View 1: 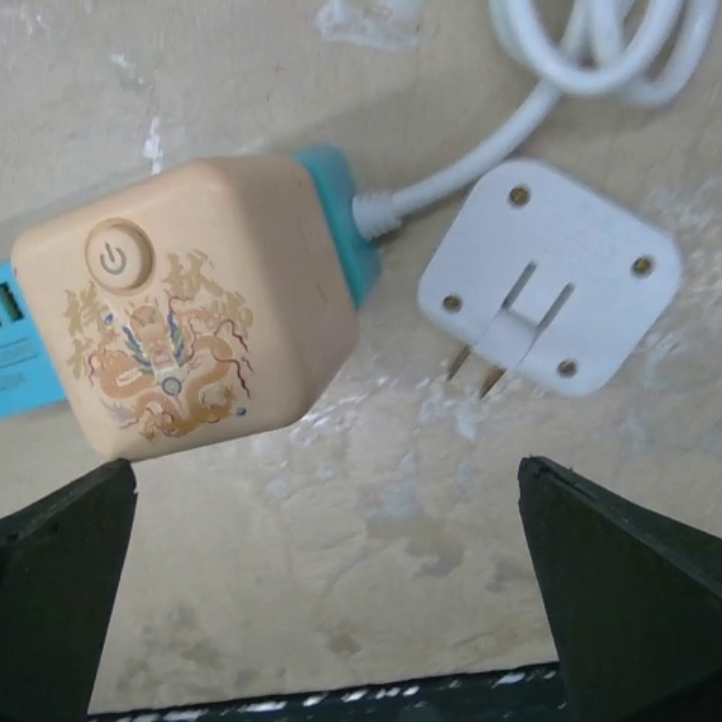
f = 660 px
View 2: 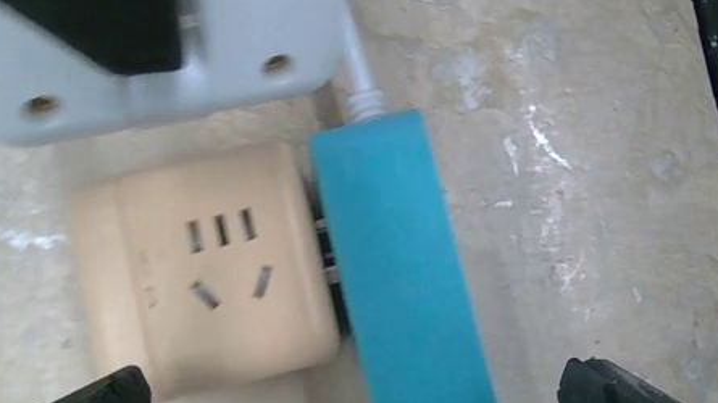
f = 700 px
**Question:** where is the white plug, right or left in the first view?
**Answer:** right

